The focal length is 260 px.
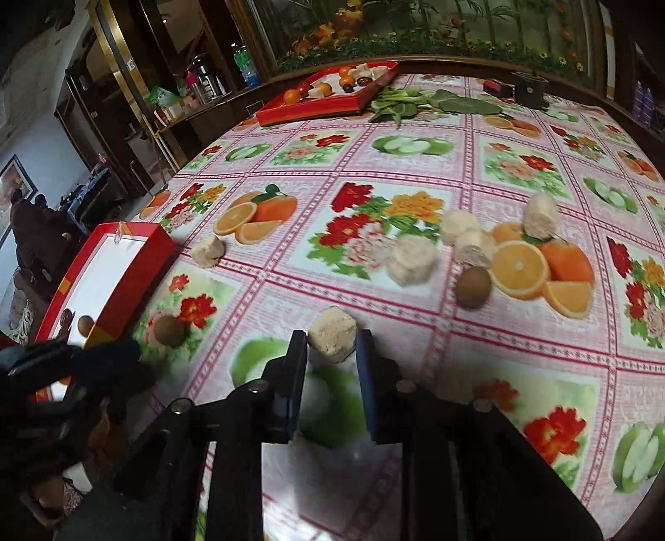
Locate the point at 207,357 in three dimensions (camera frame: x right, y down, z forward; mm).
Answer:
(-78, 52, 144)

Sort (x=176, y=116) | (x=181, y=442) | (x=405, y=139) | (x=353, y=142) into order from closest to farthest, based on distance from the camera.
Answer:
(x=181, y=442) → (x=405, y=139) → (x=353, y=142) → (x=176, y=116)

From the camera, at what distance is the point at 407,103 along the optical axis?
11.57 inches

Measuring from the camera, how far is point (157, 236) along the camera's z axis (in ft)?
0.630

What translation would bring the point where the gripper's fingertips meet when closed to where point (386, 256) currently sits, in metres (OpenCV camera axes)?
(0.034, -0.048, 0.026)

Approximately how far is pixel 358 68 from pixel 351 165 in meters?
0.387

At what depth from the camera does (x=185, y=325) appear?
16.5 centimetres

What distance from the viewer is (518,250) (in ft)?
0.430

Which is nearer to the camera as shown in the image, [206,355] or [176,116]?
[206,355]

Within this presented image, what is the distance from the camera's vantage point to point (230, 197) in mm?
258

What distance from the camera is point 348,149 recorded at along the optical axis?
25.1 cm

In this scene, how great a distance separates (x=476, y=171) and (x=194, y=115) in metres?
1.707

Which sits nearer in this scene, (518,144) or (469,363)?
(469,363)

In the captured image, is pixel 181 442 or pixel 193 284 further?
pixel 193 284

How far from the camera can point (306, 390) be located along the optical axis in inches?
4.68

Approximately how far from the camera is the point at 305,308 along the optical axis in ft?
0.488

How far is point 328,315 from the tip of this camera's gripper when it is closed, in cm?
1.6

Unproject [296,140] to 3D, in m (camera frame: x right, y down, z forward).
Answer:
(-0.044, -0.179, 0.307)

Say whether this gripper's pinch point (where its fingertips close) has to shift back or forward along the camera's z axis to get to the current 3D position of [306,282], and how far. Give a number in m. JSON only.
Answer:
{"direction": "forward", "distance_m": 0.031}

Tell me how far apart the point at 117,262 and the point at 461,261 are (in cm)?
35.9

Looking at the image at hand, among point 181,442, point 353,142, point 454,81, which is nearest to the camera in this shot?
point 181,442

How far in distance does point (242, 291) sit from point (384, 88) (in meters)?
0.418

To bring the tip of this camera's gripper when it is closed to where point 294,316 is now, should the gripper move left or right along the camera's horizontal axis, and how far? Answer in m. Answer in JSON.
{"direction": "left", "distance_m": 0.021}

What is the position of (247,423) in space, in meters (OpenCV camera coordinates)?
(-0.023, 0.041, 0.060)

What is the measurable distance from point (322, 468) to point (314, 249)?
5.28 inches

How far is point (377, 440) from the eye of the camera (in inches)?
2.53

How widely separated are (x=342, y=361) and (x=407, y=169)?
17.0cm
